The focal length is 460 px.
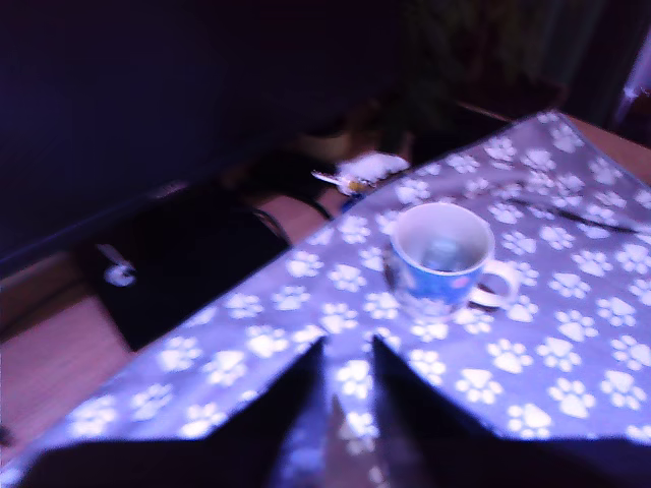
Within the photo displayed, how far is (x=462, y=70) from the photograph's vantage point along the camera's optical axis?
0.550 m

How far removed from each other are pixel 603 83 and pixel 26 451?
1.138m

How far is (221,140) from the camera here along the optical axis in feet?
1.259

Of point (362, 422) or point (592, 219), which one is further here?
point (592, 219)

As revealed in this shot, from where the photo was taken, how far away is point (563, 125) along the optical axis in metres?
0.523

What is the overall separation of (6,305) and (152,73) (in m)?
0.290

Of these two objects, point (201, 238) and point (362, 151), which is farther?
point (362, 151)

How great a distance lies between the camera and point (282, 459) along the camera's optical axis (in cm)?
7.0

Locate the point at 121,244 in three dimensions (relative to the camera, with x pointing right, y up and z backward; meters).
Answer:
(-0.216, 0.004, -0.481)

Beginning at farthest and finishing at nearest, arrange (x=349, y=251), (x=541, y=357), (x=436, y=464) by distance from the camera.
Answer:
(x=349, y=251), (x=541, y=357), (x=436, y=464)

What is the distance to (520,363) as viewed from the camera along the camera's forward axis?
389mm

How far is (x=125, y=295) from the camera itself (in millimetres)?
440

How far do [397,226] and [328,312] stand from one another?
0.340ft

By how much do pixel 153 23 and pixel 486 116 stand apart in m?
0.414

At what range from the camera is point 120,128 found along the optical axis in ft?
1.056

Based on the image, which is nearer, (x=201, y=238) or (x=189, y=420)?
(x=189, y=420)

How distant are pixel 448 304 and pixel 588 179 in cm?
26.1

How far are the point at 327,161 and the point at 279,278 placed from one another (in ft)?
0.623

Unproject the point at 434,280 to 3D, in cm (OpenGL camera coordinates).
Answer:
(8.4, -2.5, -36.2)

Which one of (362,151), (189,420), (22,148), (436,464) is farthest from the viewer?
(362,151)

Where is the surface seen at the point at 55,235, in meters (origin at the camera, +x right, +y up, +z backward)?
(-0.199, 0.009, -0.336)

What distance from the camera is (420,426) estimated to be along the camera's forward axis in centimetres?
8.0

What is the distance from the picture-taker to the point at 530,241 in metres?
0.481
